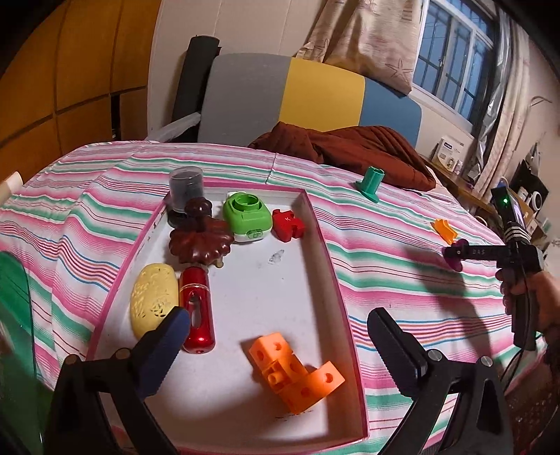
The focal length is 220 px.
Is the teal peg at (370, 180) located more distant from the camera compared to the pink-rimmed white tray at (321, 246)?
yes
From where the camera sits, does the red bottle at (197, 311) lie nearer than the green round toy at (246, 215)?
yes
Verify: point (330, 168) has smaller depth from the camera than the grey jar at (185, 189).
no
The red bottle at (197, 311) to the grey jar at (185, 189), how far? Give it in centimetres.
14.4
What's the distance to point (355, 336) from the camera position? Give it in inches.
7.1
